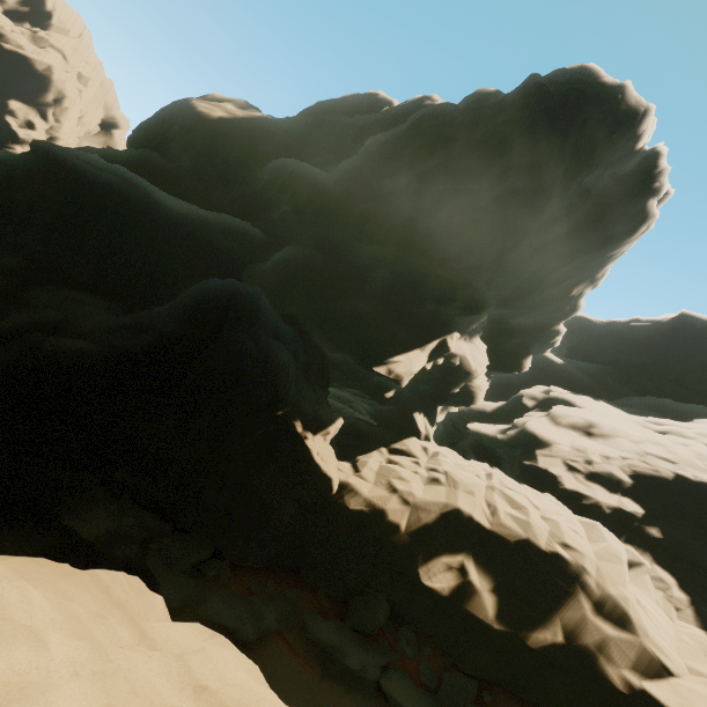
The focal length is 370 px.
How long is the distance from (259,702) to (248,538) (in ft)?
43.0

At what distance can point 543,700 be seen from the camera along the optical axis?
483 inches

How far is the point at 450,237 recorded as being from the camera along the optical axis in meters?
21.2

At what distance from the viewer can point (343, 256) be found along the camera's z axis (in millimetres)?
20222

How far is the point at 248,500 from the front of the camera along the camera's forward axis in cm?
1471

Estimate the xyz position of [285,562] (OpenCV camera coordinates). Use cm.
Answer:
(-278, 849, 1517)

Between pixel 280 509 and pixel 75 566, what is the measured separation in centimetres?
656

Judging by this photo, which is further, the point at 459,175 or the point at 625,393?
the point at 625,393

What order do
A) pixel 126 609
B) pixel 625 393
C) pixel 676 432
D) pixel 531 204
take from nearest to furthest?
pixel 126 609
pixel 531 204
pixel 676 432
pixel 625 393

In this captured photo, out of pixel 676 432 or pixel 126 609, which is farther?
pixel 676 432

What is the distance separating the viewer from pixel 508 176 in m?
20.9

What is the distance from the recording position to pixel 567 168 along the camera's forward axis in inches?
868

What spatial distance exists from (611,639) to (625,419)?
1914 cm

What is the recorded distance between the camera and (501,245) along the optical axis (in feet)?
72.6

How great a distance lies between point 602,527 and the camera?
51.7ft

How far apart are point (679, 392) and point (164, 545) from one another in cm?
5161

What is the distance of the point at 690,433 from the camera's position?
983 inches

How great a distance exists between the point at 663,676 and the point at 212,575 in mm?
15175

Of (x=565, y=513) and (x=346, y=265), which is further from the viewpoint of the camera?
(x=346, y=265)

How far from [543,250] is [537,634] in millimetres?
22209

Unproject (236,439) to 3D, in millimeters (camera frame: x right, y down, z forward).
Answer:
(-4714, 3429, 15001)

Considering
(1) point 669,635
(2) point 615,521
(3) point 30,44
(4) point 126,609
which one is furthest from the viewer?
(3) point 30,44

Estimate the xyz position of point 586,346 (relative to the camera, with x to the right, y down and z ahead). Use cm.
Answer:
(3212, -103, 5091)
